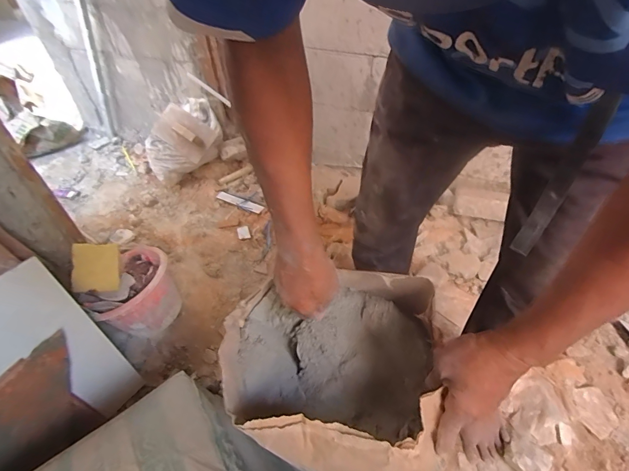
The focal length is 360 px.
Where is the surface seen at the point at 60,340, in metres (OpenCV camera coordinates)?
(-0.515, 0.213, 0.731)

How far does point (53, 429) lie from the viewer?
694mm

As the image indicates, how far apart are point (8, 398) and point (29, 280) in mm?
209

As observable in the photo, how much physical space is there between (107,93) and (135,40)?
0.337 m

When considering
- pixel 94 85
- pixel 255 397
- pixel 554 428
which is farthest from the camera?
pixel 94 85

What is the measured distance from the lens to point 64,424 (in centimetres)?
71.0

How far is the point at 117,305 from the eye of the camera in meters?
0.832

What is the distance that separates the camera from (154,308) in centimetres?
90.1

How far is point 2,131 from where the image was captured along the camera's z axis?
2.663 ft

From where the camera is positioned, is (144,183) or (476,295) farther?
(144,183)

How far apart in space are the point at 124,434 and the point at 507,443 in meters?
0.755

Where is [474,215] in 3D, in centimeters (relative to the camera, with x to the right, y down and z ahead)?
(56.6, -7.2, 127.3)

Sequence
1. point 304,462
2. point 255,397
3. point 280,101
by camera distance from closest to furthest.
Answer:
point 280,101 < point 304,462 < point 255,397

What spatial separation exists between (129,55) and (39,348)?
1.295 m

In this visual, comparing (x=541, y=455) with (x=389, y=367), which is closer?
(x=389, y=367)

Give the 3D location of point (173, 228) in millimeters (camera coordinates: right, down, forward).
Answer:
(-556, -28, 1425)

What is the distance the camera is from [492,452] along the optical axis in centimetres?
77.8

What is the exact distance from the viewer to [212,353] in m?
0.900

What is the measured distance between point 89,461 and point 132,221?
3.687 feet

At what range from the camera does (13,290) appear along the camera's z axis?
66.8 cm

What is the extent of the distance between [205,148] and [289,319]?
1127mm

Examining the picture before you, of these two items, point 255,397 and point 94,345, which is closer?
point 255,397

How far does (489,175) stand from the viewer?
1328mm
